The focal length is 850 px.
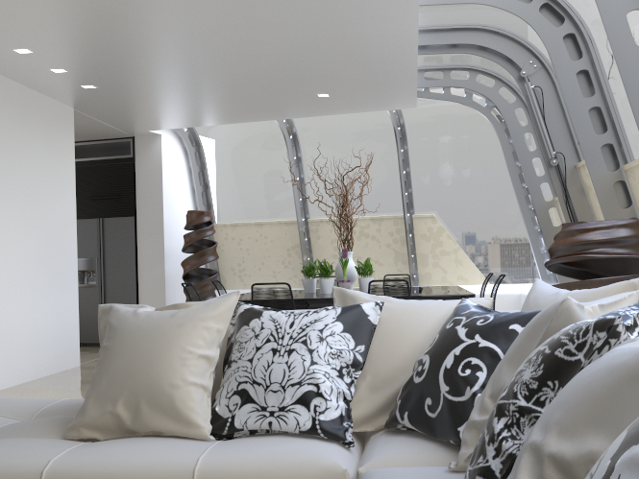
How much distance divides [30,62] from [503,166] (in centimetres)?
613

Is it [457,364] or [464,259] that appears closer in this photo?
[457,364]

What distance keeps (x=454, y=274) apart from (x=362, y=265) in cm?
326

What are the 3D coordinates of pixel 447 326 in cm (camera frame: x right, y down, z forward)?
(42, 29, 277)

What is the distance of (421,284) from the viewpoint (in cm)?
1194

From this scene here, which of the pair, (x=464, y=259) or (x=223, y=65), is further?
(x=464, y=259)

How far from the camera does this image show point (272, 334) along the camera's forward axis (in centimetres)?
292

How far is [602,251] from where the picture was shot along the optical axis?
4.05 metres

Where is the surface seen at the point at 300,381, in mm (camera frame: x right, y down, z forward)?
(-62, 464, 2777)

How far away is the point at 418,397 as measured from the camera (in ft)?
8.72

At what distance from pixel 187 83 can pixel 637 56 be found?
4.91 m

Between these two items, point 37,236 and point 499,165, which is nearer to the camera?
point 37,236

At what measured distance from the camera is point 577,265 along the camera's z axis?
452cm

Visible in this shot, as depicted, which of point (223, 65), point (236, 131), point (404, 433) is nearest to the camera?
point (404, 433)

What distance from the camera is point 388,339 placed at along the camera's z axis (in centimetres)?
296

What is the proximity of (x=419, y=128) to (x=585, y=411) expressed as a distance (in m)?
10.3

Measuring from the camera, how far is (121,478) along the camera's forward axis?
2514 millimetres

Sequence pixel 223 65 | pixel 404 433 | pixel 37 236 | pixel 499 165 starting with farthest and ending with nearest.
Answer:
1. pixel 499 165
2. pixel 37 236
3. pixel 223 65
4. pixel 404 433

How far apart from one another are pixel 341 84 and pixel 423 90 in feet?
5.77

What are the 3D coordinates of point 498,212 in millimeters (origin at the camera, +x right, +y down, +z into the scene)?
(2404, -362, 11376)

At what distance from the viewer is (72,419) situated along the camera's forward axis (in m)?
3.21

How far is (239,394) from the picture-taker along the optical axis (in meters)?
2.85

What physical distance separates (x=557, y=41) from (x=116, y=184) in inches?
286
